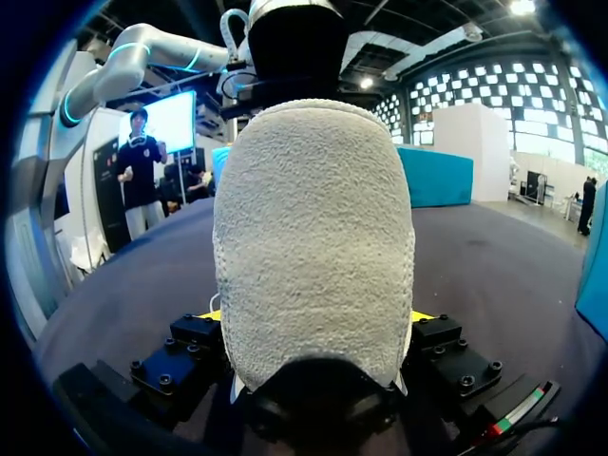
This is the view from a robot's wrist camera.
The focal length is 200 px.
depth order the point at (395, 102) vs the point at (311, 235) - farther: The point at (395, 102).
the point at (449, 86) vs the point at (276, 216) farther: The point at (449, 86).
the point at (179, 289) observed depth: 0.17 m.
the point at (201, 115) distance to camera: 4.35 m.
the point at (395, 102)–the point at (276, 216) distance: 7.49 m.
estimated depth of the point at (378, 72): 4.58 m.
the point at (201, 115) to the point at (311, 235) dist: 6.43 m.
